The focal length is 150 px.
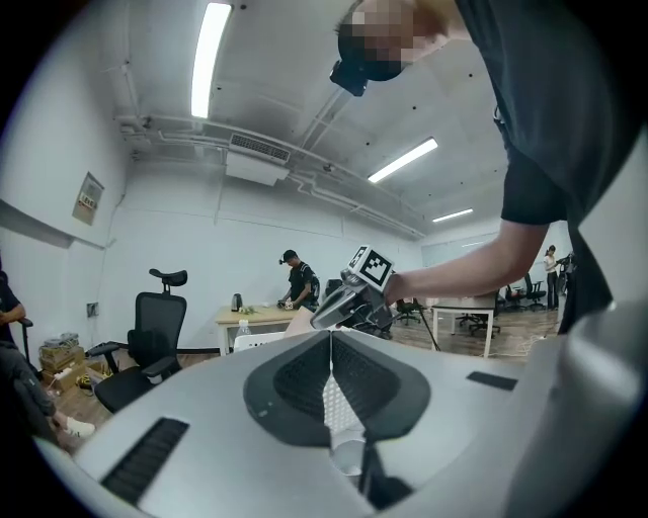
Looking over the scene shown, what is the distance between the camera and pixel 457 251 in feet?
13.541

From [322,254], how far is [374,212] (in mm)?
1612

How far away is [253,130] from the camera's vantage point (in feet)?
5.967

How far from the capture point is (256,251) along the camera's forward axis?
240.1 cm

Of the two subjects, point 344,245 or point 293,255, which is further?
point 344,245

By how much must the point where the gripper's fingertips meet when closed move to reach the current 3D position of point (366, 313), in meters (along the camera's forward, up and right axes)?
(0.181, -0.056, 0.070)

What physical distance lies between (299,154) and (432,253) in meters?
5.224

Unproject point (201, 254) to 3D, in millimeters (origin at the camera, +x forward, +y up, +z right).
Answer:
(1908, 61, -1856)

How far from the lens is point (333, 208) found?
3466mm

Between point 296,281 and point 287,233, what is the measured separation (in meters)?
1.013

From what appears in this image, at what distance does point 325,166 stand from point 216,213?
6.120 feet

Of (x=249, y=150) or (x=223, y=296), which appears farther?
(x=223, y=296)

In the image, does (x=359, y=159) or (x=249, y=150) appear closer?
(x=249, y=150)

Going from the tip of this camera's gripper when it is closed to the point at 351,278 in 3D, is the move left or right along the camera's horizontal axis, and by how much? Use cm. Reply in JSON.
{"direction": "right", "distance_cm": 4.1}

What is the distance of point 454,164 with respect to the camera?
2.544 meters

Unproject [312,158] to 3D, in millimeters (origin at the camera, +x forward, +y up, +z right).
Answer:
(2605, 1912, -278)

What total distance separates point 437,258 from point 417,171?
3.176 metres

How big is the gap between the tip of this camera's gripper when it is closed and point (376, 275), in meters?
0.182

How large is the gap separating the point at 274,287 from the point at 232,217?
54.26 inches

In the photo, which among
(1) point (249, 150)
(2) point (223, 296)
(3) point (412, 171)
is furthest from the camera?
(3) point (412, 171)

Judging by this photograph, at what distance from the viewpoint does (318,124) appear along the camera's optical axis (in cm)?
190.5

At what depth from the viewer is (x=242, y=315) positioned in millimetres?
1533

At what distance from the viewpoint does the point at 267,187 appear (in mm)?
2633

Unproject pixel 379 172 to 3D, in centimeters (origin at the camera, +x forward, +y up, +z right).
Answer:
(220.4, 138.7, 83.8)

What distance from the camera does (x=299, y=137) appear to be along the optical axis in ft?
6.826

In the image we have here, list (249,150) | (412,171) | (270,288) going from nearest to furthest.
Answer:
(249,150), (270,288), (412,171)

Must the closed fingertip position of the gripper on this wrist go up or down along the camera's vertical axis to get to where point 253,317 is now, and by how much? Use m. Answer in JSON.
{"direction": "down", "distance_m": 0.572}
